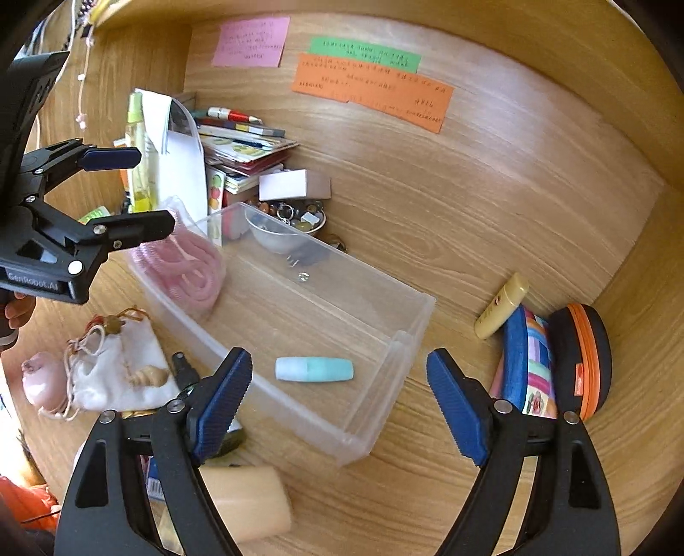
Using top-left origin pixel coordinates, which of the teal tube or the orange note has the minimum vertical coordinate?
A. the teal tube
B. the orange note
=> B. the orange note
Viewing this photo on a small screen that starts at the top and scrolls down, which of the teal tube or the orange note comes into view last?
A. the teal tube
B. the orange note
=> A. the teal tube
